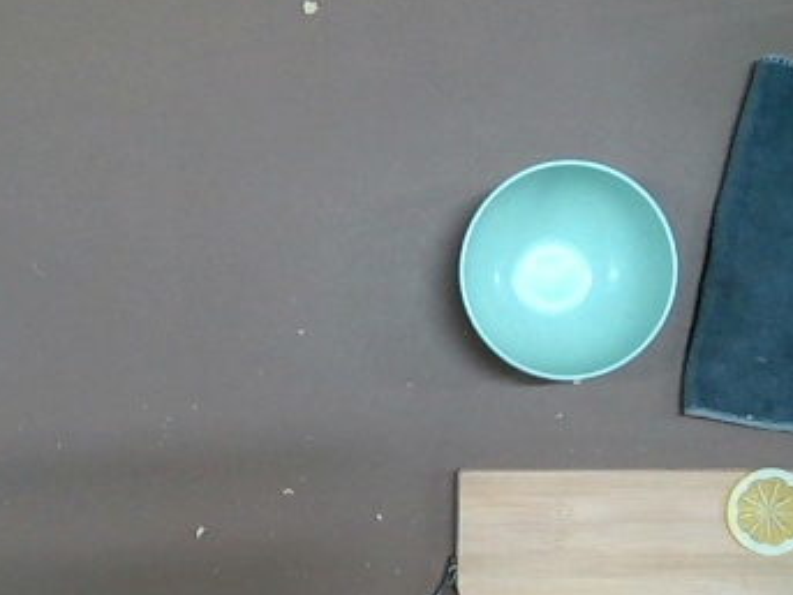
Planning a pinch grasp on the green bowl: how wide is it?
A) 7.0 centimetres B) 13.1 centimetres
B
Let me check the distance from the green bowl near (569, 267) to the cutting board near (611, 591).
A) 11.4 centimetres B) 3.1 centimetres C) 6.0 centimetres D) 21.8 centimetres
D
